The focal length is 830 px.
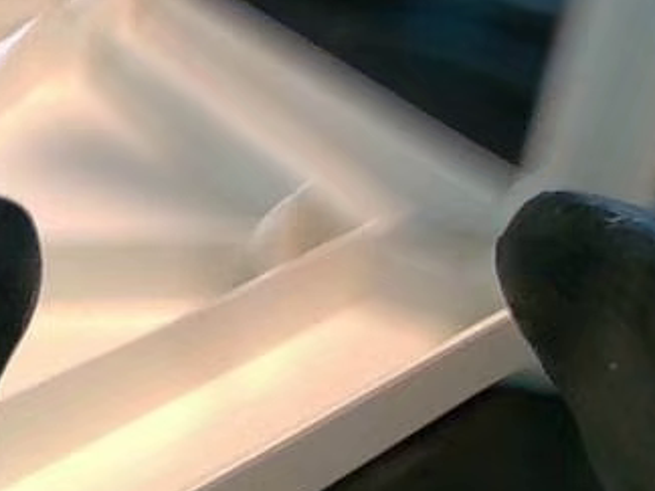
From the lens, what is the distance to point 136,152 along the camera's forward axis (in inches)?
12.68

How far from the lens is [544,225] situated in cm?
10.0

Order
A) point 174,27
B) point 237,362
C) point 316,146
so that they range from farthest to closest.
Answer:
point 174,27, point 316,146, point 237,362

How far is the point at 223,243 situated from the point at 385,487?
0.280 ft

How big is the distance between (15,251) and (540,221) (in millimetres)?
61

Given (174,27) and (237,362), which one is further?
(174,27)

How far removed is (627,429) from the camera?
84 millimetres

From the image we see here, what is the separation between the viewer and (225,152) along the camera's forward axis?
0.310 m

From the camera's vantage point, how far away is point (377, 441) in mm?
228

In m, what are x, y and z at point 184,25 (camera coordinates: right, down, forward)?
(-0.067, -0.104, 0.378)

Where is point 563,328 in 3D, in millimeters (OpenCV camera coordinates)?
(25, 9, 95)

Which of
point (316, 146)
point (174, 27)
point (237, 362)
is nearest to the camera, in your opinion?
point (237, 362)

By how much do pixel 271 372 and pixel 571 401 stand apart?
149mm

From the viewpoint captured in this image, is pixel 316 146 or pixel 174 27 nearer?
pixel 316 146

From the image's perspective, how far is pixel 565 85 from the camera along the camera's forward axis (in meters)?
0.243

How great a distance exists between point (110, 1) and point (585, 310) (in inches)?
14.14

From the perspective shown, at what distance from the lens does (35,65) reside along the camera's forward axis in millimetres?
356

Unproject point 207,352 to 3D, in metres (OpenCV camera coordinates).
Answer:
(-0.034, 0.030, 0.230)

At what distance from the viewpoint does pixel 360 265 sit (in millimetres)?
255

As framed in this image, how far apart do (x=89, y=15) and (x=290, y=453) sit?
0.872ft

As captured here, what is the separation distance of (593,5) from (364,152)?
94 mm

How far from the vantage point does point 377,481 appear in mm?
228
